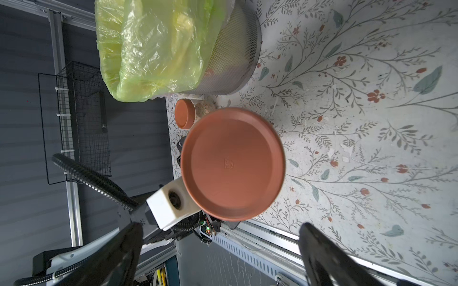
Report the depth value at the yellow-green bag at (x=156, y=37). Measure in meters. Depth: 0.198 m.
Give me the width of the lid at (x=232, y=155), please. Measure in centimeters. 7.9 cm wide.
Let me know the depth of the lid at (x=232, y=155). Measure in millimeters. The lid at (x=232, y=155) sits about 121 mm away.
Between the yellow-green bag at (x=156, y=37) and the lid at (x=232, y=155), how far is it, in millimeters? It comes to 175 mm.
